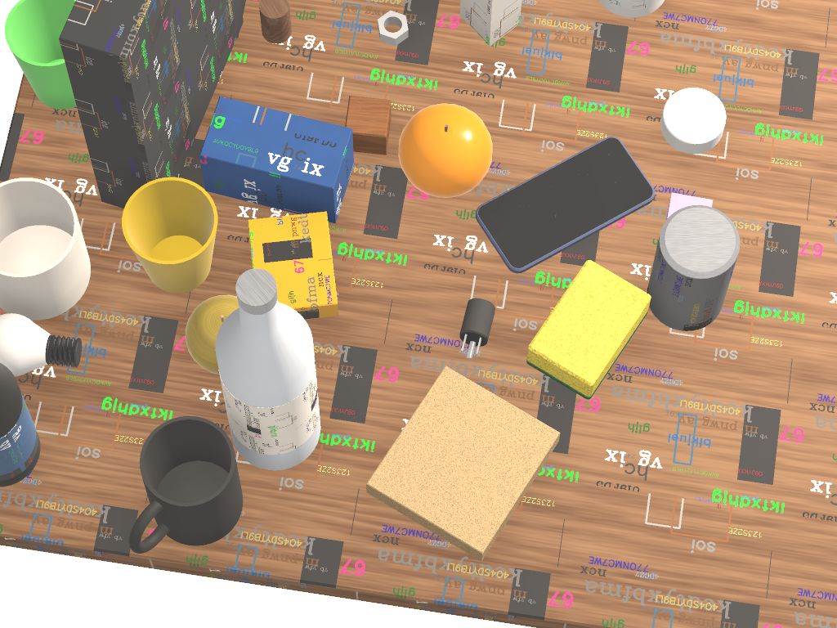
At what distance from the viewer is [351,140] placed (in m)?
2.14

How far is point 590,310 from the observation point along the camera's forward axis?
6.896 ft

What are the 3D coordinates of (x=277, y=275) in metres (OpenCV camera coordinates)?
(-0.120, -0.032, 2.122)

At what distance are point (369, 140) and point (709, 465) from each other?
41.0cm

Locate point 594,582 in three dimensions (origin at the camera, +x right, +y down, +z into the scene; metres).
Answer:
(0.145, 0.221, 2.047)

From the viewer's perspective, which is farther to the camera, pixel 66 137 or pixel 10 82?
pixel 10 82

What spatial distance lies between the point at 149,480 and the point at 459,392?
0.889ft

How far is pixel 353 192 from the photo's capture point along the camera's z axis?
2.18 m

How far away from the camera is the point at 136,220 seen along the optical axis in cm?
210.3

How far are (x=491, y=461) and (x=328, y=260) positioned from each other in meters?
0.23

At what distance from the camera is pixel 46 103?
2206mm

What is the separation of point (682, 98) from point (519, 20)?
0.17 metres

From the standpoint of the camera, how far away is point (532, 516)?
2069mm

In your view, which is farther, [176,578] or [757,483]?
[176,578]

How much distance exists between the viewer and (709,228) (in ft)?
6.68

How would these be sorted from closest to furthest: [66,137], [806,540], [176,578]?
[806,540] < [66,137] < [176,578]

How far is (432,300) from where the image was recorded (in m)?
2.14
